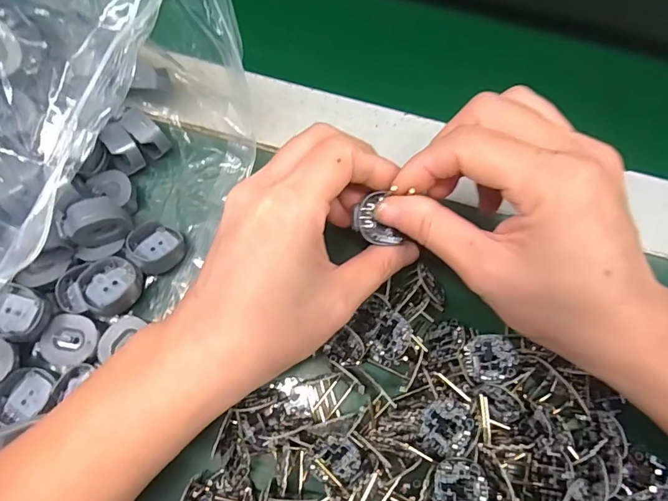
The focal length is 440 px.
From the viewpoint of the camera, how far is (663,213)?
0.25 m

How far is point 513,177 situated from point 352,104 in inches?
5.87

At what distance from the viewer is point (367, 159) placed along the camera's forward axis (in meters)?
0.18

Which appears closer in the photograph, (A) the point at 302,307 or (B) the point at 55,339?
(A) the point at 302,307

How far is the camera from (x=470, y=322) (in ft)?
0.76

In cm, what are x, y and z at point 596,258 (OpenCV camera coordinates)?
(8.9, 0.3, 14.9)

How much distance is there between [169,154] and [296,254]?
0.14 m

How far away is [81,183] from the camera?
24.2 cm

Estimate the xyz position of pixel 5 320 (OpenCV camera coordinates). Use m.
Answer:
(-0.158, 0.034, 0.211)

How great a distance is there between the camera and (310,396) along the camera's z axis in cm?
22.2

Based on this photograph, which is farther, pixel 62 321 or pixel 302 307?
pixel 62 321

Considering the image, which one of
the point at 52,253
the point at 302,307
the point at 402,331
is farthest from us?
the point at 52,253

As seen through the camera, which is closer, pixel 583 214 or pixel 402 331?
pixel 583 214

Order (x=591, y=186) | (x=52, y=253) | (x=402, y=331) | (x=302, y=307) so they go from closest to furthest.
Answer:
(x=591, y=186) → (x=302, y=307) → (x=402, y=331) → (x=52, y=253)

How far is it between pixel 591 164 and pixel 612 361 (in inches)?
3.06

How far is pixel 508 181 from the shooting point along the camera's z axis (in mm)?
153

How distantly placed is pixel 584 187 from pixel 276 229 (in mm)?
105

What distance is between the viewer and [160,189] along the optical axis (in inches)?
10.18

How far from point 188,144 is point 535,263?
205 millimetres

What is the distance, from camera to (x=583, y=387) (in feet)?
0.73

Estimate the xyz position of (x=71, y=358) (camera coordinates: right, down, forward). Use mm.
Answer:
(-130, 54, 217)

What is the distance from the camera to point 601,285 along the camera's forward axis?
15.2 centimetres
